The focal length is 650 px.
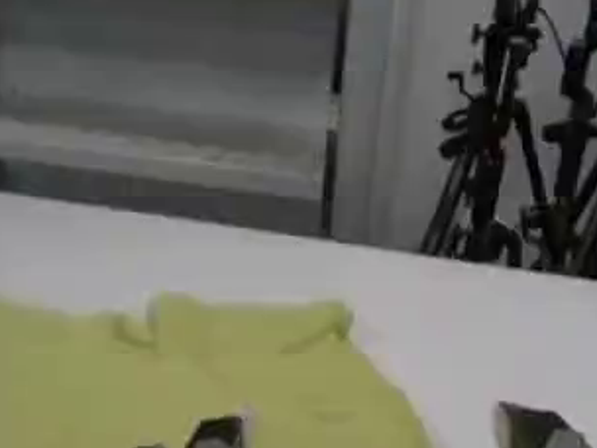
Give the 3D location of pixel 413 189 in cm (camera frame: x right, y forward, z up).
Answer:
(28.1, 157.9, 8.2)

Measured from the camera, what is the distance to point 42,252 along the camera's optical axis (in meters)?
0.589

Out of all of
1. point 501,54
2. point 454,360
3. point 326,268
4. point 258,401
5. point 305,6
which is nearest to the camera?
point 258,401

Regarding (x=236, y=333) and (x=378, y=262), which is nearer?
(x=236, y=333)

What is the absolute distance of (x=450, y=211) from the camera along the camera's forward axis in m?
1.148

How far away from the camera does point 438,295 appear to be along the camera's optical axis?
546mm

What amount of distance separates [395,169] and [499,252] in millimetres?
504

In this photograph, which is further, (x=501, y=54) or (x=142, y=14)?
(x=142, y=14)

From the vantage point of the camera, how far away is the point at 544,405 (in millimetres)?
393

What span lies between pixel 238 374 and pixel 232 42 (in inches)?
45.53

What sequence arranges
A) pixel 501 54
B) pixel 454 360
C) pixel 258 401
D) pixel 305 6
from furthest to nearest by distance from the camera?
pixel 305 6
pixel 501 54
pixel 454 360
pixel 258 401

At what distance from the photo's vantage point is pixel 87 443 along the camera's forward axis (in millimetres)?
342

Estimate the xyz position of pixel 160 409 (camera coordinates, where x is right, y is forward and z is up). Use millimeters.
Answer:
(-79, 372, -106)

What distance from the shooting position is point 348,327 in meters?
0.470

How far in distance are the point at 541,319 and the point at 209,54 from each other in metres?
1.133

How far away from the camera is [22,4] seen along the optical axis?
5.115 ft

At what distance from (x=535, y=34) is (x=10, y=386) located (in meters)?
0.910

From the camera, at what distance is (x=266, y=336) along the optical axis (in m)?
0.450

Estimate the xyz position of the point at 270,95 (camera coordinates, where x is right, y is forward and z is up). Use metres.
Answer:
(-0.058, 1.470, 0.277)

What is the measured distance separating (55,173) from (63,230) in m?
1.053

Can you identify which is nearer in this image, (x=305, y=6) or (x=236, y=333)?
(x=236, y=333)

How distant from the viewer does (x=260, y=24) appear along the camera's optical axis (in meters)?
1.436

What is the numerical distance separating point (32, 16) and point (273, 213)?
0.692 meters
